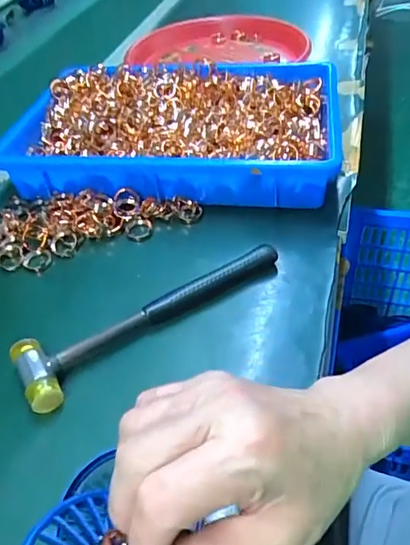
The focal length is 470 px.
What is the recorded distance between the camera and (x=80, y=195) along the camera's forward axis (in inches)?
19.98

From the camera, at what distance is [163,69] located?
0.593 m

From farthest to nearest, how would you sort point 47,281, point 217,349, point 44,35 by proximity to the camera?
point 44,35, point 47,281, point 217,349

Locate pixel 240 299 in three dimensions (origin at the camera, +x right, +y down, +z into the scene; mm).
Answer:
(31, 24, 413)

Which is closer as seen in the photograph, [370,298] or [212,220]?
[212,220]

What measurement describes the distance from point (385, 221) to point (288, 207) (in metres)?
0.575

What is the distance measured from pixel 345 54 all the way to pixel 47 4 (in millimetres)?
672

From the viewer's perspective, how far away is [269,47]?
754 mm

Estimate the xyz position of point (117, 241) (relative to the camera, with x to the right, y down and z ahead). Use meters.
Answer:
(-0.091, -0.032, 0.496)

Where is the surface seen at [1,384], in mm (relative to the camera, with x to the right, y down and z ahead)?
(-164, 90, 383)

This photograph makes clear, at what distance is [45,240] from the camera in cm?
47.9

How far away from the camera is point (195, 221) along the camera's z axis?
1.616ft

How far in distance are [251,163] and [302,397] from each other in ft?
0.921

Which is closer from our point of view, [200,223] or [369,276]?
[200,223]

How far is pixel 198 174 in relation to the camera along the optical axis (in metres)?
0.471

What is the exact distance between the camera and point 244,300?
41.3 cm

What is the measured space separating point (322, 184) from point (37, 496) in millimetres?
363

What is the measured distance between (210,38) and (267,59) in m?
0.123

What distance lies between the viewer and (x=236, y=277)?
42.0 cm

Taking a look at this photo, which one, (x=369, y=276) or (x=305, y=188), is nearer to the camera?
(x=305, y=188)

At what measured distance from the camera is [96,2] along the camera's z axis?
3.665 feet

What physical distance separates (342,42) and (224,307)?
0.624 m

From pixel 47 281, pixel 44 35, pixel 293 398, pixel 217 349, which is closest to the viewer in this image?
pixel 293 398
